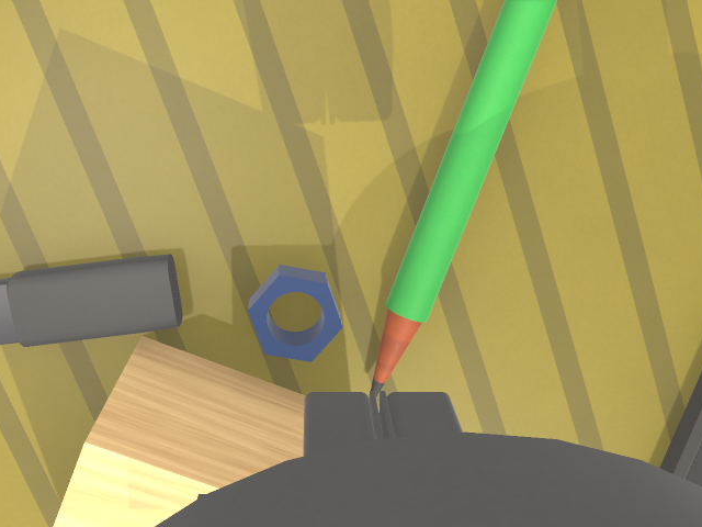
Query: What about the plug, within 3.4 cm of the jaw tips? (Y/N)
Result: N
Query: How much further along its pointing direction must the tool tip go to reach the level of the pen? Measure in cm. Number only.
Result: 3.4
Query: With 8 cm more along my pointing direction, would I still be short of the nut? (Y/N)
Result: N
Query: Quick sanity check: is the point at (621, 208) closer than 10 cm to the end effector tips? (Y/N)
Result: Y
